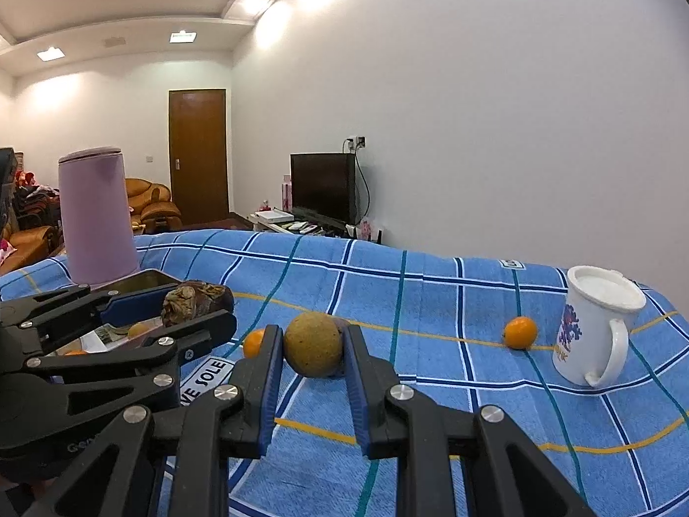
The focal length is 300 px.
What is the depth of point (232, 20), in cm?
282.4
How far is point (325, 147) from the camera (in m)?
2.161
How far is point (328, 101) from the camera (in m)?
2.027
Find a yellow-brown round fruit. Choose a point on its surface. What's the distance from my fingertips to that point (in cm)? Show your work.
Where the fingertips would meet: at (312, 339), depth ≈ 12.9 cm
Yellow-brown round fruit: at (313, 344), depth ≈ 10.9 cm
Forward = object depth - fingertip depth = 10.9 - 12.9 = -2.0 cm
Right of the fingertips ≈ 0.0 cm
Down from the fingertips ≈ -0.4 cm
Distance = sqrt(forward^2 + right^2 + down^2) = sqrt((-2.0)^2 + 0.0^2 + (-0.4)^2) = 2.0 cm
